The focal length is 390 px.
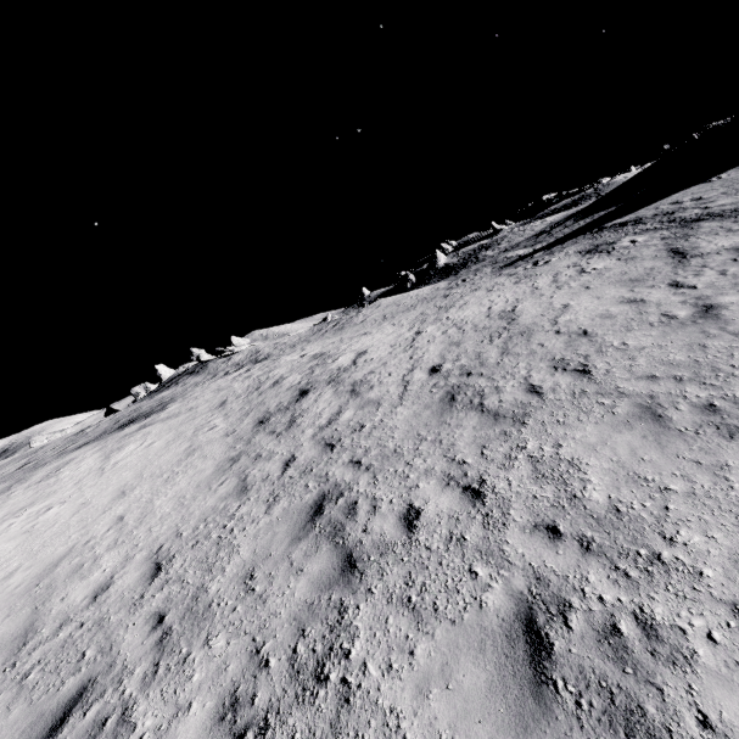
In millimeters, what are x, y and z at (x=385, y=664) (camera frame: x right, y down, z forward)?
(168, 3125, 4131)

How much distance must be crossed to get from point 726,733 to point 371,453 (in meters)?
6.16

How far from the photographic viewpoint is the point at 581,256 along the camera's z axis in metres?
18.9

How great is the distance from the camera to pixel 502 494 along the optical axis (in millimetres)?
5813

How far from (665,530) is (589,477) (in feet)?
3.85

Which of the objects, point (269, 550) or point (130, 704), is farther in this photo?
point (269, 550)

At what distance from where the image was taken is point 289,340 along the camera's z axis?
38.1 meters

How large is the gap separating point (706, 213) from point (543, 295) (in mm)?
9055

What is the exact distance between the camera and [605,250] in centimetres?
1787

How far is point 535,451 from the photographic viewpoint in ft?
21.2

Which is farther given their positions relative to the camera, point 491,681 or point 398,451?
point 398,451

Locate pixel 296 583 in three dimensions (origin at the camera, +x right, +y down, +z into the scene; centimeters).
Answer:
(-106, 310, 564)

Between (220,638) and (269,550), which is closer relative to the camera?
(220,638)

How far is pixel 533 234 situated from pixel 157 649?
52.2m

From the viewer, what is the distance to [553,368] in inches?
352

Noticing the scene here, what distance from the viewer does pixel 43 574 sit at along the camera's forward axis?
7.97 m

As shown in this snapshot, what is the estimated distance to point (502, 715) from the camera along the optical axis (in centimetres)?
336

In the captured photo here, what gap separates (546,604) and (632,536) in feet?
4.33

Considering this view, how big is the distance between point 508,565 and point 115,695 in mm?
5218

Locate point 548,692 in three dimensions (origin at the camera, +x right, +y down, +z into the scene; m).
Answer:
(1.56, 2.81, 3.39)

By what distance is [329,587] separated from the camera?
5.36 m

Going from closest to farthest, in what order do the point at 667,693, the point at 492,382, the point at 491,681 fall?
the point at 667,693 → the point at 491,681 → the point at 492,382

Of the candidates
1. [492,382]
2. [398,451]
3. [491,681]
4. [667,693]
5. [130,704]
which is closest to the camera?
[667,693]
